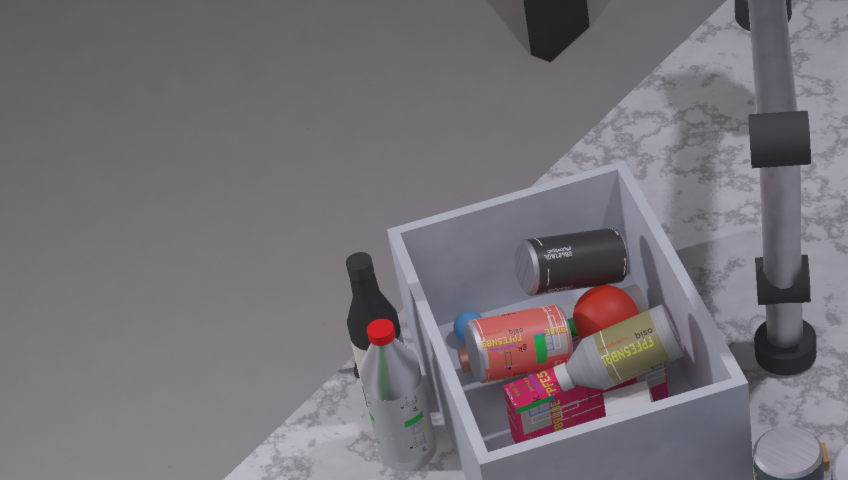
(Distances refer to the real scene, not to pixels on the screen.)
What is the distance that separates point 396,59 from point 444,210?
48.0cm

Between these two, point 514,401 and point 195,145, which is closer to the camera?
point 514,401

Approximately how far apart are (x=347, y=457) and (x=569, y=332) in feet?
1.008

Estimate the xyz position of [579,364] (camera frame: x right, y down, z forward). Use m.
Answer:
(0.173, 0.139, 2.277)

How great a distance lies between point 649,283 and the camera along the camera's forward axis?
2.467 meters

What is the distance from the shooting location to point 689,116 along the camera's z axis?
2.776 m

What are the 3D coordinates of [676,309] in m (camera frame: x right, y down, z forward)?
(0.292, 0.080, 2.358)

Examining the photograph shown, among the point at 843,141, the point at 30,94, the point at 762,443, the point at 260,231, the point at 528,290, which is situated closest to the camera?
the point at 762,443

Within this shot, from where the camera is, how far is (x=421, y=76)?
4.025m

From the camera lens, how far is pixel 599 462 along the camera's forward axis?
219.1cm

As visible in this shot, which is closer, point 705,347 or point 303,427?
point 705,347

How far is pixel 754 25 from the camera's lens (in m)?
2.280

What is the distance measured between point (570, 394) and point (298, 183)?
1.595 metres

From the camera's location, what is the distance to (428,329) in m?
2.304

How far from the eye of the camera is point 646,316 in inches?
89.28

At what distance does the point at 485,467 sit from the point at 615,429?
5.68 inches

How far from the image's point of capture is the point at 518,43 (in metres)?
4.057
